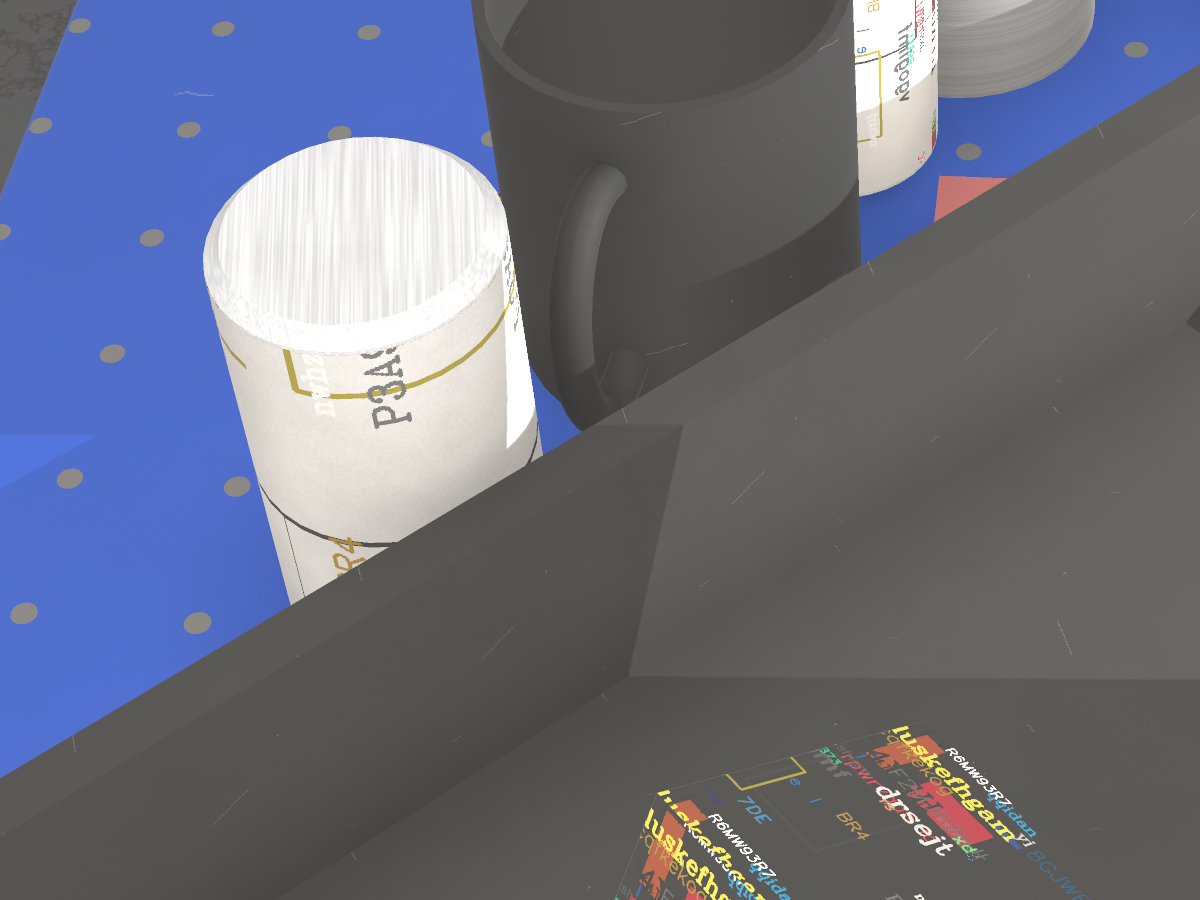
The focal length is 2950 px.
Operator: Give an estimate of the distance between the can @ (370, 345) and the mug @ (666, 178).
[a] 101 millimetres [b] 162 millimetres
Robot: a
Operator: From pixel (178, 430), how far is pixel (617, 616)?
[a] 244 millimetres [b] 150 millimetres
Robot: b
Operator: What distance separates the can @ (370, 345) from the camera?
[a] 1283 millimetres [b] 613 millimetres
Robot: b
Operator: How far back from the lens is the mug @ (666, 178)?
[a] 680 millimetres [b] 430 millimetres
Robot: a
